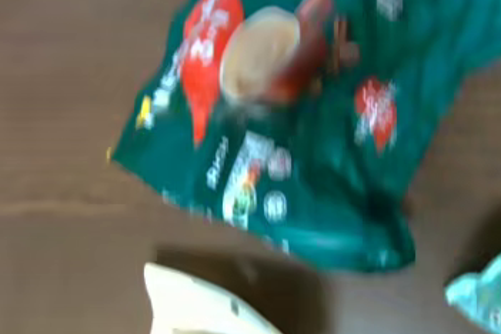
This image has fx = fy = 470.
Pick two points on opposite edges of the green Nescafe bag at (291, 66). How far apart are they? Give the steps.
Actual span: about 18.9 cm
Opposite edges: (179, 14), (433, 131)
Span in the image = sqrt((433 - 179)^2 + (131 - 14)^2) = 280 px
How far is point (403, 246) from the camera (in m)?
0.261
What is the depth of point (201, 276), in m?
0.344
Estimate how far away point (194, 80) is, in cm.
27.3
